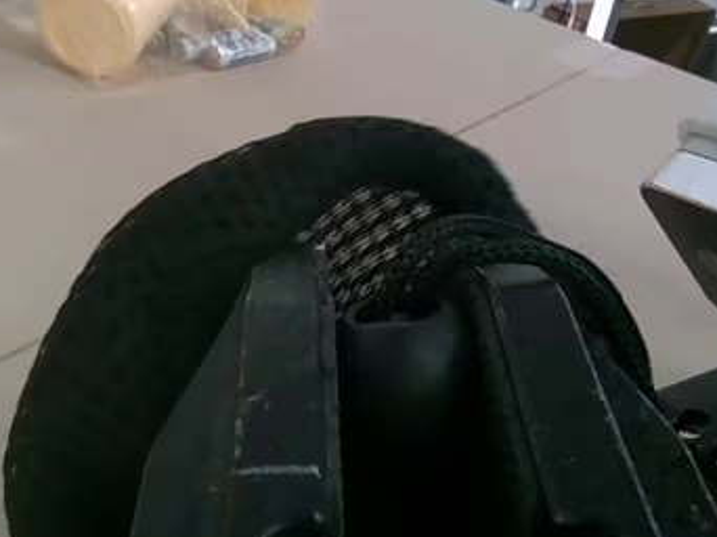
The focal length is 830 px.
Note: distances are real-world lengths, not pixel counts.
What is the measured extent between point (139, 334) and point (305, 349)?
3.2cm

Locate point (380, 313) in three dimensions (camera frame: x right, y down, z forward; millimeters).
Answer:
(2, 5, 86)

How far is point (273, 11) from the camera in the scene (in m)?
0.45

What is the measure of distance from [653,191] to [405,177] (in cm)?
7.3

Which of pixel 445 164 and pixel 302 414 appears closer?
pixel 302 414

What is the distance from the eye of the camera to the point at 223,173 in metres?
0.10

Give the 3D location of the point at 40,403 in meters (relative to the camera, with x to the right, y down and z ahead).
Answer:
(-0.037, 0.016, 0.095)

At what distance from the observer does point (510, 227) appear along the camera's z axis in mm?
103

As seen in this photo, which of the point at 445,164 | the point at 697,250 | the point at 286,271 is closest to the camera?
the point at 286,271

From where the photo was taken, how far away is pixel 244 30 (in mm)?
435

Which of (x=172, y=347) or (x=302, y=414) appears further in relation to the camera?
(x=172, y=347)

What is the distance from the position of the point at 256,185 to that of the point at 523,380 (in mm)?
45

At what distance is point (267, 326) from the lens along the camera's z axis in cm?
7.5

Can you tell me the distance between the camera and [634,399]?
7.2 centimetres

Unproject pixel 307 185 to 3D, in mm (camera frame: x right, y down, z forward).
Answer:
(-6, -10, 103)

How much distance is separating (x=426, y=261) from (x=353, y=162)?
2.0cm

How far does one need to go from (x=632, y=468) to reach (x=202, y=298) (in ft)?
0.17

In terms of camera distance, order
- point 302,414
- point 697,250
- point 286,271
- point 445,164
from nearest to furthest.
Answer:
point 302,414 < point 286,271 < point 445,164 < point 697,250

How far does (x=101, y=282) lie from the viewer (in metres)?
0.10

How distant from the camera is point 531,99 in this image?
50.1cm

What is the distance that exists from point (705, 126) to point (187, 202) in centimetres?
10.5

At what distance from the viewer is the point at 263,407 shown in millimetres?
65

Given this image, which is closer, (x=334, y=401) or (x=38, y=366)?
(x=334, y=401)
